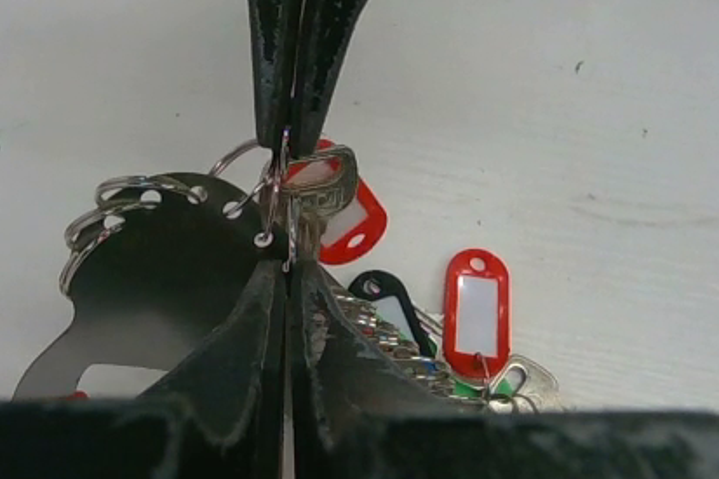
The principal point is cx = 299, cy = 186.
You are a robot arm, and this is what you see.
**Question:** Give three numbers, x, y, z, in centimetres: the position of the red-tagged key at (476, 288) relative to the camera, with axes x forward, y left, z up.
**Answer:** 24.1, -6.2, -3.6

